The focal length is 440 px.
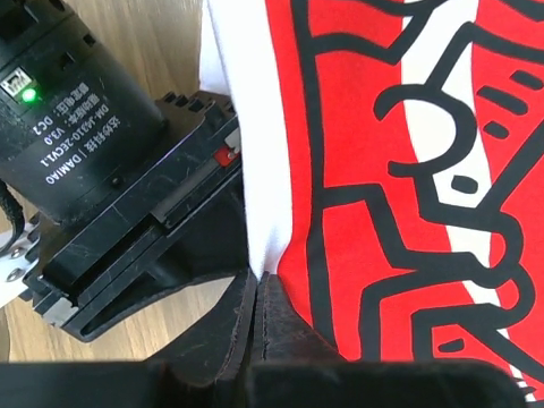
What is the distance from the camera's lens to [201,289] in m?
0.240

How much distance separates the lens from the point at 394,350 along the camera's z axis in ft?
0.668

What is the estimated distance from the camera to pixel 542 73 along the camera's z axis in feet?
0.611

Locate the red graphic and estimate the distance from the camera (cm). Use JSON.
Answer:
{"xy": [456, 180], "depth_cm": 19.4}

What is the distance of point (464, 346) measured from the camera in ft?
0.659

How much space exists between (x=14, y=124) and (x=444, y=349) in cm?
19.4

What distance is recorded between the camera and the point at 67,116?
0.456 ft

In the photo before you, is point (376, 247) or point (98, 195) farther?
point (376, 247)

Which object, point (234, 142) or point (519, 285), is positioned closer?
point (234, 142)

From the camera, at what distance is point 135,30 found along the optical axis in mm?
225

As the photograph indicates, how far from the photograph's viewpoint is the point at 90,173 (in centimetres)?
14.7

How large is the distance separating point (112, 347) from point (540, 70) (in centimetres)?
25.4

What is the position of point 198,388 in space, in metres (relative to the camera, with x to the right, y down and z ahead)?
(-0.007, 0.018, 0.041)

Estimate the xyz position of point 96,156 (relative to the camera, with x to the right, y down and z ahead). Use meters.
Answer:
(-0.057, -0.015, 0.146)

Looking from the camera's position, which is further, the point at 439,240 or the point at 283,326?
the point at 439,240

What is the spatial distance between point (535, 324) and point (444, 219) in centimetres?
6.5

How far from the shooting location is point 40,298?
146mm

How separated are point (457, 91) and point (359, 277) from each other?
0.091 m
